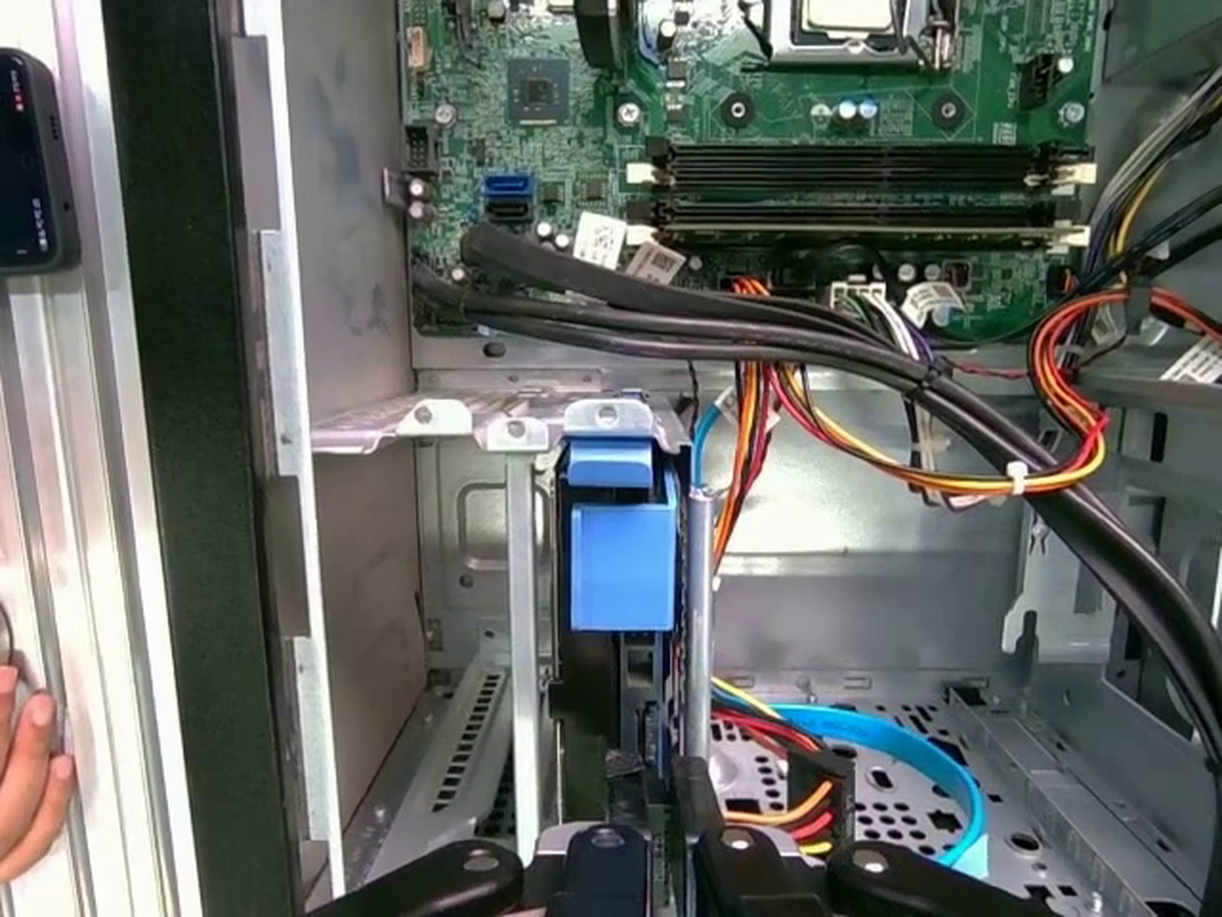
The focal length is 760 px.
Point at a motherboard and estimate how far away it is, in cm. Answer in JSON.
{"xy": [804, 144], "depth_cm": 26.8}
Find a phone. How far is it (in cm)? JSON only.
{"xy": [41, 239], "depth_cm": 28.4}
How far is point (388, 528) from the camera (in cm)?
26.7
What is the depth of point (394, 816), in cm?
21.7
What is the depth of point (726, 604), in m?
0.317
